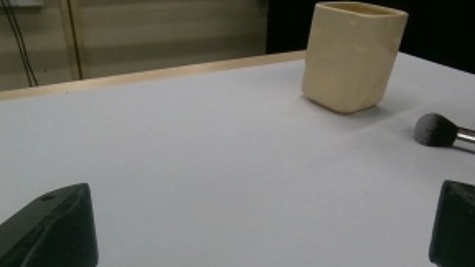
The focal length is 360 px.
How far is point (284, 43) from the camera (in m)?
1.43
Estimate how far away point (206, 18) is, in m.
1.65
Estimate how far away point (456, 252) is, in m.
0.09
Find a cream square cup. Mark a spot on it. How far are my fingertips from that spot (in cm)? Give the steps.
Where the fingertips would meet: at (258, 197), depth ≈ 11.4 cm
Cream square cup: at (353, 55), depth ≈ 37.1 cm
Ahead = object depth − fingertip depth = 37.1 − 11.4 = 25.7 cm
Right of the fingertips ≈ 12.1 cm
Down from the fingertips ≈ -13.1 cm
Straight-line distance = √(ahead² + right² + down²) = √(25.7² + 12.1² + (-13.1)²) = 31.3 cm
